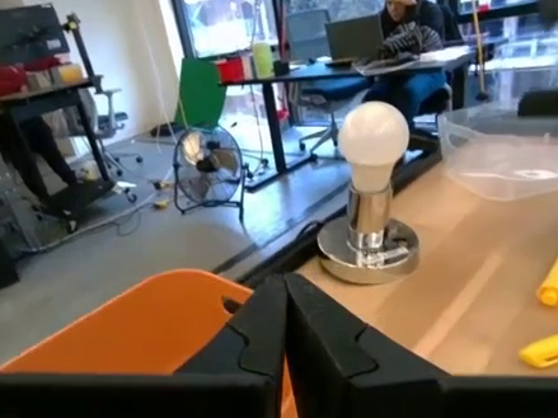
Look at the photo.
Pointing the fingers straight at the yellow highlighter @ x=553, y=350 calls for a shift of 19 cm to the right and 12 cm down.
The yellow marker @ x=556, y=287 sits 31 cm from the gripper's fingertips.
The forward distance from the fingertips along the approach axis to the yellow highlighter @ x=553, y=350 is 13 cm.
